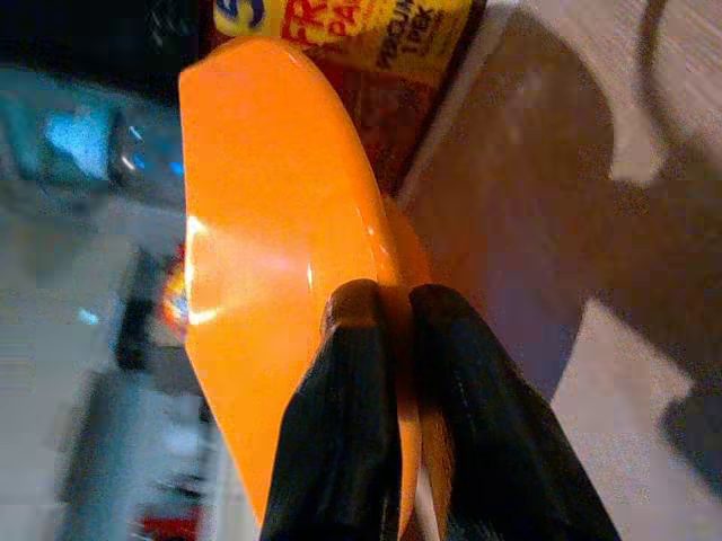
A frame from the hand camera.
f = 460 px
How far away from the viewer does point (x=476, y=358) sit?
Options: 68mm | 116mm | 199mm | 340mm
68mm
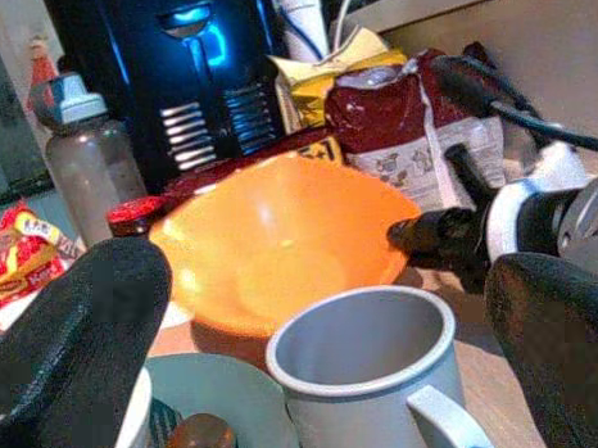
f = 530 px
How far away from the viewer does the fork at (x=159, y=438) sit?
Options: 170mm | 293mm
293mm
